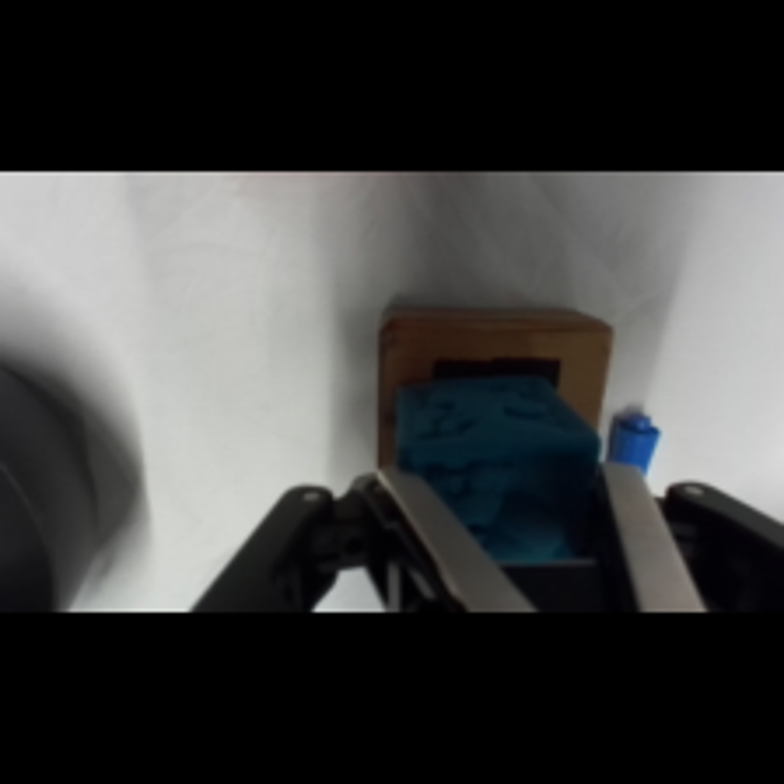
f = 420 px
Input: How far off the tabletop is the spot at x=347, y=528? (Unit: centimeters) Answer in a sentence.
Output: Its height is 9.9 cm.
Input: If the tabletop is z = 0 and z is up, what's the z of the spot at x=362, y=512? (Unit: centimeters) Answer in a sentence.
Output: It's 9.6 cm up.
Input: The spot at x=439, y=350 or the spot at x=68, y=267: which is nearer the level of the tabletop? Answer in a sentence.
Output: It's the spot at x=68, y=267.
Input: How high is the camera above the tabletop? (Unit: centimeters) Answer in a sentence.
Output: It's 19.3 cm up.
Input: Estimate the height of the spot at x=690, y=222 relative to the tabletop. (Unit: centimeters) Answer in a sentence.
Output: Its height is 0.0 cm.
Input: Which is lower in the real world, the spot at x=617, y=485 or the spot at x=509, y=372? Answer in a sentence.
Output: The spot at x=509, y=372 is lower.
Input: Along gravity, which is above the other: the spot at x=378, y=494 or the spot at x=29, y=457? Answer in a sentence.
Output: It's the spot at x=378, y=494.
